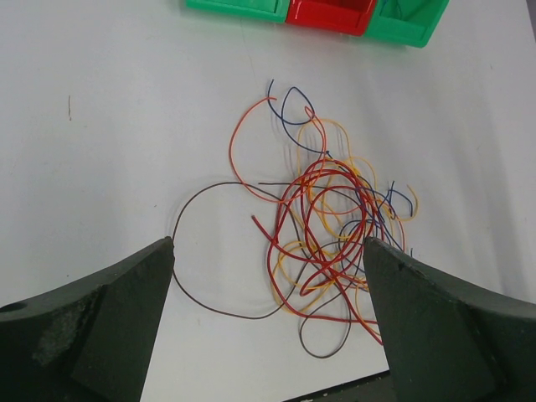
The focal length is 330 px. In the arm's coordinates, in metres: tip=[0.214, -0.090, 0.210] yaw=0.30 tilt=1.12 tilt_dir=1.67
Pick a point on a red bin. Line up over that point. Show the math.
Red bin: pixel (341, 16)
Spot straight below the gripper: (192, 257)
Gap right in the picture ≈ 0.169 m
Gap up in the picture ≈ 0.309 m
Picture right, in the arm's axes = (cos(yaw), sin(yaw)) = (cos(0.30), sin(0.30)) = (0.955, 0.296)
Picture up, in the arm's axes = (-sin(yaw), cos(yaw)) = (-0.296, 0.955)
Move = gap right × picture right + gap up × picture up = 0.169 × (0.955, 0.296) + 0.309 × (-0.296, 0.955) = (0.070, 0.345) m
Target = tip + move = (0.214, -0.090) + (0.070, 0.345) = (0.284, 0.255) m
Distance to move = √(0.070² + 0.345²) = 0.352 m
Lined up before moving (within 0.02 m)? 0.352 ≥ 0.02, so no
